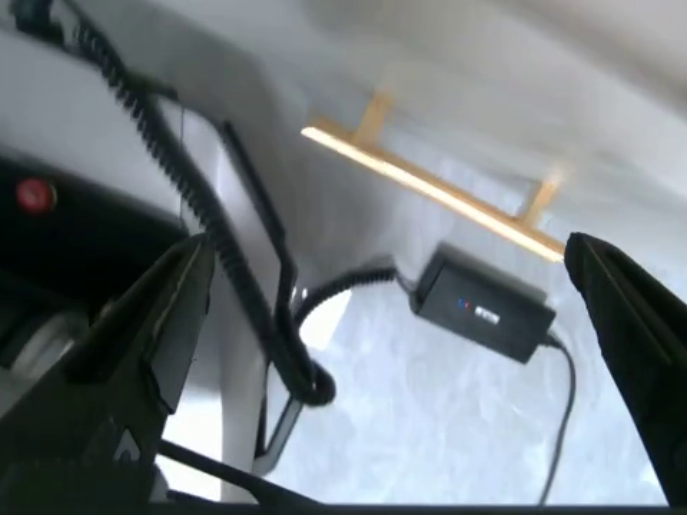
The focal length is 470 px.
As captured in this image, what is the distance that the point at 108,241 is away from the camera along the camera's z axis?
44.8 centimetres

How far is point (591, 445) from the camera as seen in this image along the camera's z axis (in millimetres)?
810

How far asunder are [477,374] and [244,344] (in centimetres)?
44.9

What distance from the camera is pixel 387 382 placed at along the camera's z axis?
77.1 centimetres

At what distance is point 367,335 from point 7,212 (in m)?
0.489

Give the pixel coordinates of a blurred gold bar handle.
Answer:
(432, 182)

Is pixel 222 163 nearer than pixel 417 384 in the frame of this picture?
Yes

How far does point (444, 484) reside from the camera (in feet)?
2.795

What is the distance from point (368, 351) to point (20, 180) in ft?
1.682

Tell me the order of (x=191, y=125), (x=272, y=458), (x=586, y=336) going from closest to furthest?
(x=191, y=125) < (x=272, y=458) < (x=586, y=336)

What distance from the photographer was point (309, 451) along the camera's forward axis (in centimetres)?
83.2

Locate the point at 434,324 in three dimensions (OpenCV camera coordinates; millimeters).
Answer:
(142, 104, 722)

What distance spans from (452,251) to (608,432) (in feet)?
1.487

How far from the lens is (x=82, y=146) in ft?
1.378

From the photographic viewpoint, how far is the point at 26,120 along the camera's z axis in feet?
1.365

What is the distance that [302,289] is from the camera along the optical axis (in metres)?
0.724

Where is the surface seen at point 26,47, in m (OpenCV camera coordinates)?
(-0.267, -0.177, 0.398)

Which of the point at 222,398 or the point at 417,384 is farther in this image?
the point at 417,384
